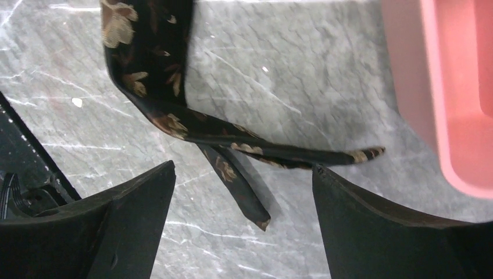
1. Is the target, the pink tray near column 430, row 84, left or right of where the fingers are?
right
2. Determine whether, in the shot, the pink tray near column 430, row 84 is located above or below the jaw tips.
above
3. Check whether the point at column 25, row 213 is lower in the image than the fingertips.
yes
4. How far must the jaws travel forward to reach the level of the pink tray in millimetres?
12 mm
